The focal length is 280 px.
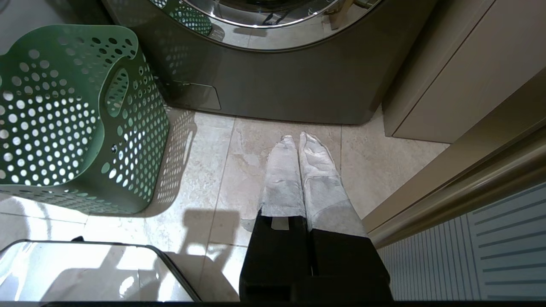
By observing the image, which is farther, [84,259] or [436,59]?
[436,59]

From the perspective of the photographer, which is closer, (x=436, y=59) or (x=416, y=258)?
(x=416, y=258)

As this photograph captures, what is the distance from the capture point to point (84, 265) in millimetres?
472

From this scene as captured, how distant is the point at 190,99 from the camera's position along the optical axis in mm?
811

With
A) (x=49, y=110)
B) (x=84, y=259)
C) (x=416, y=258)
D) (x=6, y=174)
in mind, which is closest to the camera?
(x=416, y=258)

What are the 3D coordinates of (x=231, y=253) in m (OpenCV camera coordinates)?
(-0.107, 0.247, 0.688)

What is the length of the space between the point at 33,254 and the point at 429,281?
61.8cm

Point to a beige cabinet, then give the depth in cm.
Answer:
(460, 76), 57.8 cm

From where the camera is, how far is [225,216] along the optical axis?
2.394 feet

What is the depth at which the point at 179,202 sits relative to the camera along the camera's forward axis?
0.746 metres

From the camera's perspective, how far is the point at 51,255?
47.2cm

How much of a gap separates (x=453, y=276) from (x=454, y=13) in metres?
0.465

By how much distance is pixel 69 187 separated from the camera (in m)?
0.463

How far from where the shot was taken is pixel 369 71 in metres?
0.627

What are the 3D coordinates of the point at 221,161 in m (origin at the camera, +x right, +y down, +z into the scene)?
(-0.155, 0.021, 0.800)

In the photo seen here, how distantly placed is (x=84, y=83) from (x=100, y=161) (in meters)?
0.388

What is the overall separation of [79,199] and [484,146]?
2.133 feet

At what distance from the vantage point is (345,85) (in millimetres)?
673
